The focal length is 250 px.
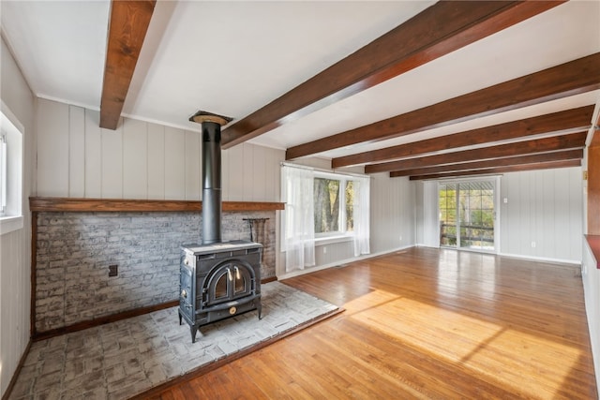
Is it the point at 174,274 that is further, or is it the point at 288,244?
the point at 288,244

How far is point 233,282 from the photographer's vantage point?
2.59 meters

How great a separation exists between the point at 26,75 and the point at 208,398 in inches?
111

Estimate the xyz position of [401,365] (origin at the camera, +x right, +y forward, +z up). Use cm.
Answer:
(83, 209, -136)

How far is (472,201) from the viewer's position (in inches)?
275

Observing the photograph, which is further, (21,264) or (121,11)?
(21,264)

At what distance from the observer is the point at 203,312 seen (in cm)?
238

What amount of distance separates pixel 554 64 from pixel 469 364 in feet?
7.75

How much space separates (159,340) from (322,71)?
2741 millimetres

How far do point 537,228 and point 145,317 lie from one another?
798 cm

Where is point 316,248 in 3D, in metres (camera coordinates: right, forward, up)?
(0.32, 5.00, -0.96)

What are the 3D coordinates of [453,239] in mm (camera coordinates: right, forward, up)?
(4473, 7426, -1149)

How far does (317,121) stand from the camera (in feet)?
9.92

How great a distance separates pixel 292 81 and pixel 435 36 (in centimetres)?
110

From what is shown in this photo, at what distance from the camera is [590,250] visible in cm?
207

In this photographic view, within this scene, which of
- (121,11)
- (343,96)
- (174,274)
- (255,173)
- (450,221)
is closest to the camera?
(121,11)

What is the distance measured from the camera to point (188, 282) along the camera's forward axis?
246 centimetres

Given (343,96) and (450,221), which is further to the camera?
(450,221)

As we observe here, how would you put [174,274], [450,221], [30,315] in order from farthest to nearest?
[450,221] > [174,274] > [30,315]

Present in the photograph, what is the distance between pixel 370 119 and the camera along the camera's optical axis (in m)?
2.97

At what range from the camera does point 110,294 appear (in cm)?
273

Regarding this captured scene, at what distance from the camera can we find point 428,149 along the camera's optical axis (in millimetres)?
3807

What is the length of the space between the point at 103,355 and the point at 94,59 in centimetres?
233
